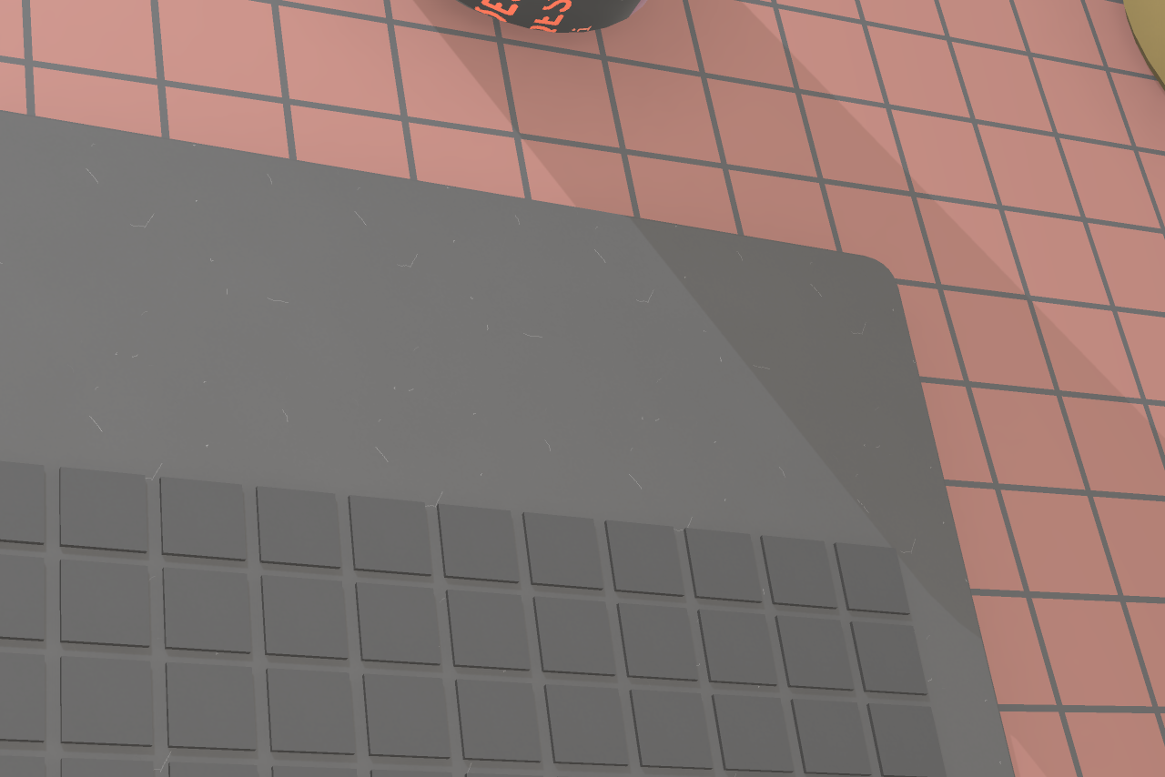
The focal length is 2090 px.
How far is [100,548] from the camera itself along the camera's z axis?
1.263 ft

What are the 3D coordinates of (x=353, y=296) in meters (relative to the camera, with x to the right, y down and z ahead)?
(-0.048, -0.019, 0.440)

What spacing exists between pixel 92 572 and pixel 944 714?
0.610ft

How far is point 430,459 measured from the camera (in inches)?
16.85

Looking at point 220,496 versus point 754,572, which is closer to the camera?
point 220,496

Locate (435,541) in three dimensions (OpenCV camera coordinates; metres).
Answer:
(-0.029, 0.031, 0.419)

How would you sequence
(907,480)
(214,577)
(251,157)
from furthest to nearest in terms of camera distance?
1. (907,480)
2. (251,157)
3. (214,577)

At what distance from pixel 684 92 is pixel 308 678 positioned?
0.686 feet

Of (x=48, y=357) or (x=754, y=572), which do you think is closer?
(x=48, y=357)

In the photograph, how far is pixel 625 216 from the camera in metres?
0.488

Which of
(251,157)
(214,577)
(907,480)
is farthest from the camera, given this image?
(907,480)

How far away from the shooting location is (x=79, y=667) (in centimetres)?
37.1

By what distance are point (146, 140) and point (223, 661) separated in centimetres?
11.7

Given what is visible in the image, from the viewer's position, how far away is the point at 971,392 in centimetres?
52.5

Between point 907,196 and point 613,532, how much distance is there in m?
0.161

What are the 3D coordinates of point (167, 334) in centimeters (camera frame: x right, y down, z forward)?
(-8.2, -1.1, 41.6)

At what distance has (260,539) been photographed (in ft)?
1.313

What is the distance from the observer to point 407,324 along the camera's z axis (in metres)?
0.443

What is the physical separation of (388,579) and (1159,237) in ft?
0.924

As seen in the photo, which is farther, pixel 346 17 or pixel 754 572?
pixel 346 17

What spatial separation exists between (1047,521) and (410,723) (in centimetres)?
19.1

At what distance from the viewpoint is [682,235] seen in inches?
19.36

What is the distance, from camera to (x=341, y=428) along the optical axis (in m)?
0.422
